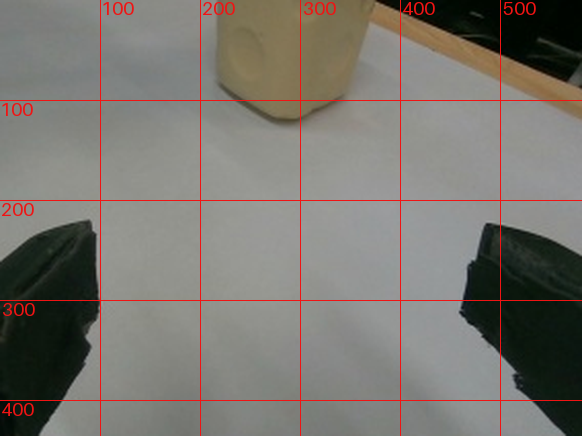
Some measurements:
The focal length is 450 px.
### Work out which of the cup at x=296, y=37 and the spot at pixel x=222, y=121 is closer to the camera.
The cup at x=296, y=37.

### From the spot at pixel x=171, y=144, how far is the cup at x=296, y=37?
Approximately 99 mm.

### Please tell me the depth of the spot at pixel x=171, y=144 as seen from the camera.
Approximately 278 mm.

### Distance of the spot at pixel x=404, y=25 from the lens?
Approximately 497 mm.

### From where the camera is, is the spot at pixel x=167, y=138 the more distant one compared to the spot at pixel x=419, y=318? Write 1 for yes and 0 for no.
1

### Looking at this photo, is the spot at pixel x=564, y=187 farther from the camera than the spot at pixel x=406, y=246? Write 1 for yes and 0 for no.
1

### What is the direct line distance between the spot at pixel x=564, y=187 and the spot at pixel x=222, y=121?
Approximately 227 mm.

